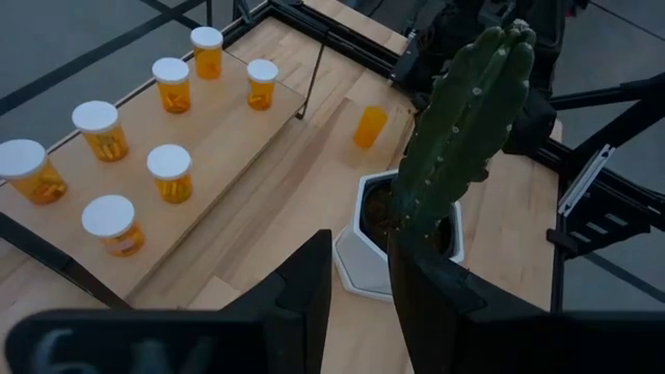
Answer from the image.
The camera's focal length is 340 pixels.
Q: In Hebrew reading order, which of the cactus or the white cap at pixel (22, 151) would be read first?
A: the cactus
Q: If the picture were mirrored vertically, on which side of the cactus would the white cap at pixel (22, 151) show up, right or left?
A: left
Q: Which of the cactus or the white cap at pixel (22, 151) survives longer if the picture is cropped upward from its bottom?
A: the cactus
